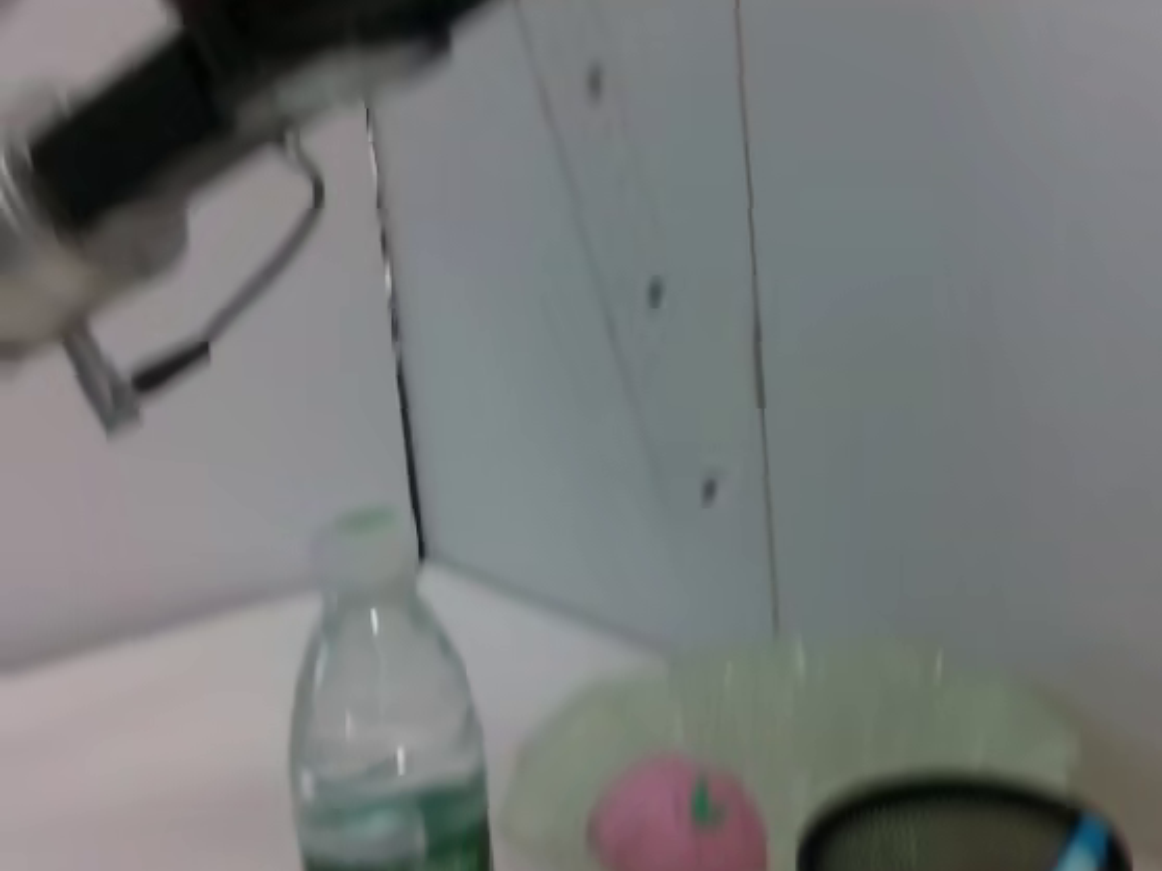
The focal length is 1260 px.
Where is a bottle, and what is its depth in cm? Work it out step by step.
Position in the image: (386, 734)
Edges: (296, 692), (469, 692)
Size in pixels = 469 - 296 = 173 px
True size: about 5.2 cm
Depth = focal length * true size / size in pixels = 1260 * 5.2 / 173 = 37.9 cm
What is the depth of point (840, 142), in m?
0.562
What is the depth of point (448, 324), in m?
0.884
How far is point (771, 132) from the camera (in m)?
0.595
